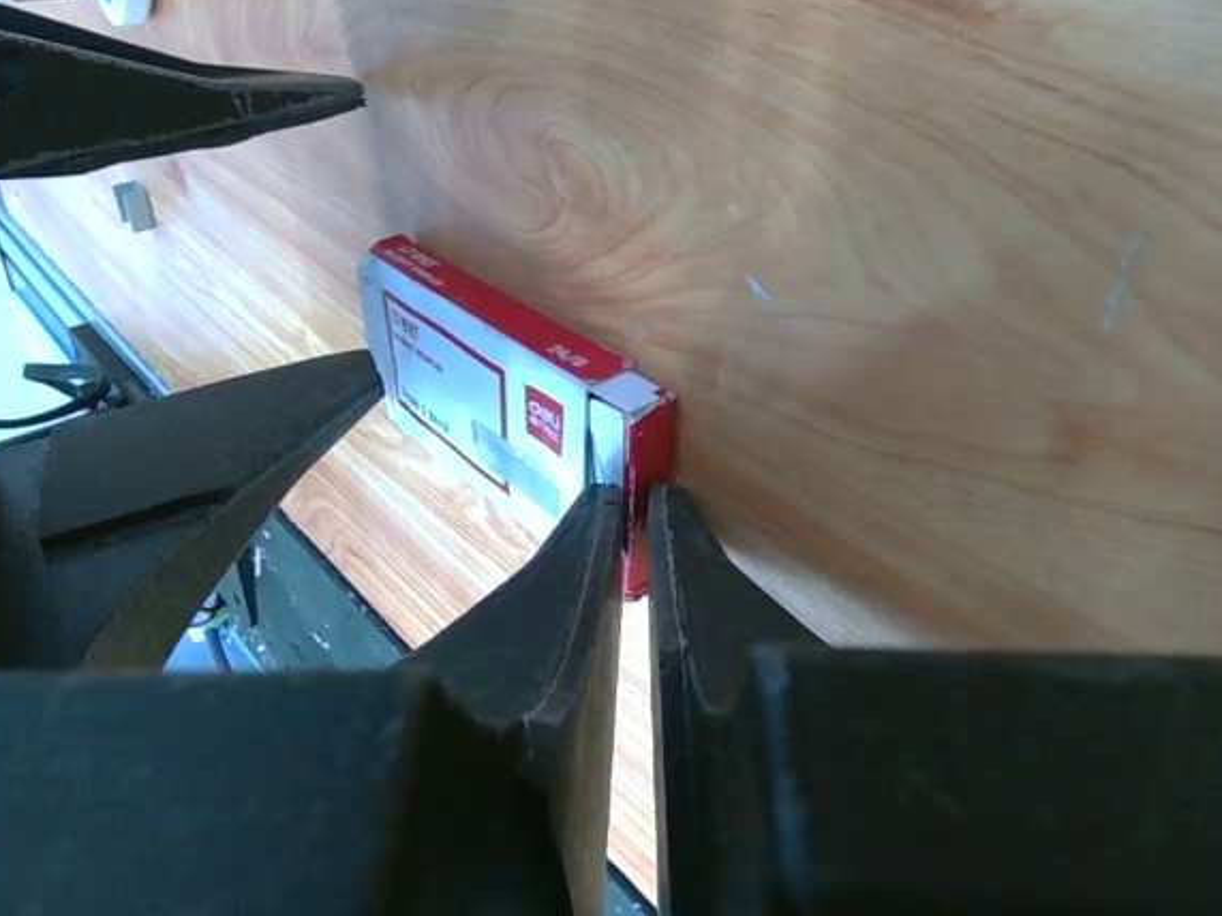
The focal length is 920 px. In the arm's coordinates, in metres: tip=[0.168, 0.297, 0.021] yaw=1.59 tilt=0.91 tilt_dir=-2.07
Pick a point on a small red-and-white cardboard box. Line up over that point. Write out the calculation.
Small red-and-white cardboard box: pixel (531, 403)
Going straight down, the gripper lands at: (647, 483)
Error right in the image ≈ -0.016 m
Error up in the image ≈ 0.013 m
Image right, in the arm's axes = (cos(yaw), sin(yaw)) = (cos(1.59), sin(1.59)) = (-0.019, 1.000)
Image up, in the arm's axes = (-sin(yaw), cos(yaw)) = (-1.000, -0.019)
Move = error right × image right + error up × image up = -0.016 × (-0.019, 1.000) + 0.013 × (-1.000, -0.019) = (-0.013, -0.016) m
Goal = tip + move = (0.168, 0.297) + (-0.013, -0.016) = (0.155, 0.281) m
Distance to move = √((-0.013)² + (-0.016)²) = 0.021 m
Lined up already (within 0.02 m)? 0.021 ≥ 0.02, so no
